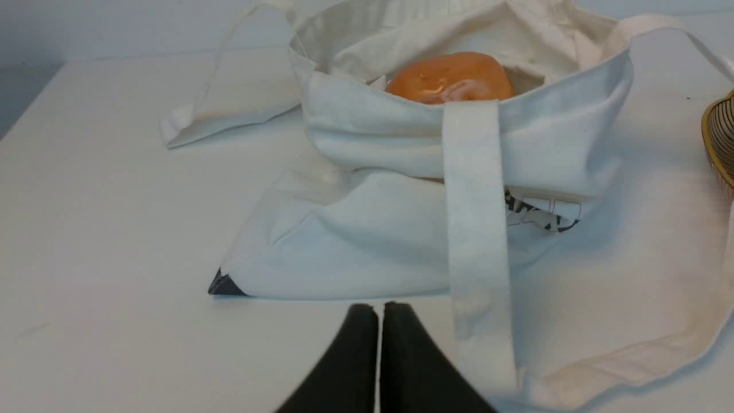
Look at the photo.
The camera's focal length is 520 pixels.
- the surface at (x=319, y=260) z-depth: 295 millimeters
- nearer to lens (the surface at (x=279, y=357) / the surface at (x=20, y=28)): the surface at (x=279, y=357)
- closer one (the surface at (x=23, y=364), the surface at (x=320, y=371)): the surface at (x=320, y=371)
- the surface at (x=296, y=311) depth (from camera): 297 millimeters
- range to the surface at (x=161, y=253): 332 millimeters
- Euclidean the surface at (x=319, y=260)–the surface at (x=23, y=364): 165 millimeters
